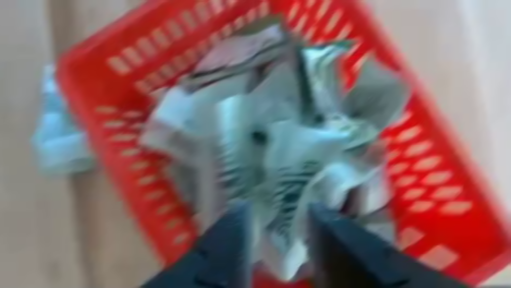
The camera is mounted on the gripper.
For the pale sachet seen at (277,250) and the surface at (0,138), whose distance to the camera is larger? surface at (0,138)
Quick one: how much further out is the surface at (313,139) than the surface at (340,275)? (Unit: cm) 5.1
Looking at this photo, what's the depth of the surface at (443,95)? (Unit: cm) 19.2
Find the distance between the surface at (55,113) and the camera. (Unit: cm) 18.3
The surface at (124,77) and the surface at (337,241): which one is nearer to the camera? surface at (337,241)
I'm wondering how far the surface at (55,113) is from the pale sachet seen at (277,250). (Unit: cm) 13.6
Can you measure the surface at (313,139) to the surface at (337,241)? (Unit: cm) 5.5
